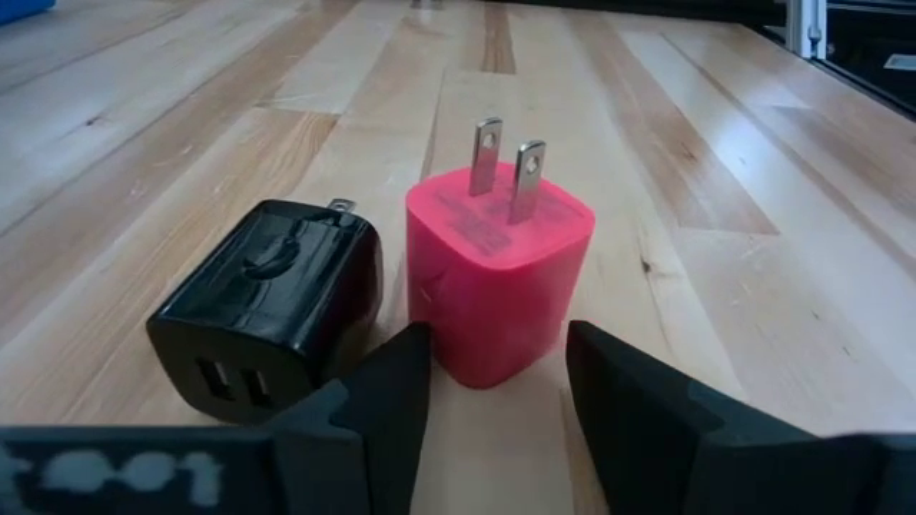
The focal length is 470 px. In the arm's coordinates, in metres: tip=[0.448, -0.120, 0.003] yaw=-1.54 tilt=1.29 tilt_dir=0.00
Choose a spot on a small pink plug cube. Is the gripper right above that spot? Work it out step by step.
Small pink plug cube: pixel (498, 272)
Spot straight below the gripper: (503, 342)
Offset right in the image ≈ -0.006 m
Offset up in the image ≈ -0.011 m (as if seen from straight overhead; perspective puts the point's pixel above the landing spot)
Image right, in the arm's axes = (cos(yaw), sin(yaw)) = (cos(-1.54), sin(-1.54)) = (0.031, -1.000)
Image up, in the arm's axes = (-sin(yaw), cos(yaw)) = (1.000, 0.031)
Move = offset right × image right + offset up × image up = -0.006 × (0.031, -1.000) + (-0.011) × (1.000, 0.031) = (-0.011, 0.006) m
New position = tip + move = (0.448, -0.120) + (-0.011, 0.006) = (0.437, -0.114) m
Distance to move = √((-0.011)² + 0.006²) = 0.013 m
Lined up (within 0.02 m)? 0.013 < 0.02, so yes
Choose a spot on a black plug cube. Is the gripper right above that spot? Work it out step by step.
Black plug cube: pixel (272, 309)
Spot straight below the gripper: (503, 342)
Offset right in the image ≈ -0.045 m
Offset up in the image ≈ -0.017 m (as if seen from straight overhead; perspective puts the point's pixel above the landing spot)
Image right, in the arm's axes = (cos(yaw), sin(yaw)) = (cos(-1.54), sin(-1.54)) = (0.031, -1.000)
Image up, in the arm's axes = (-sin(yaw), cos(yaw)) = (1.000, 0.031)
Move = offset right × image right + offset up × image up = -0.045 × (0.031, -1.000) + (-0.017) × (1.000, 0.031) = (-0.018, 0.044) m
New position = tip + move = (0.448, -0.120) + (-0.018, 0.044) = (0.430, -0.076) m
Distance to move = √((-0.018)² + 0.044²) = 0.048 m
Lined up (within 0.02 m)? 0.048 ≥ 0.02, so no
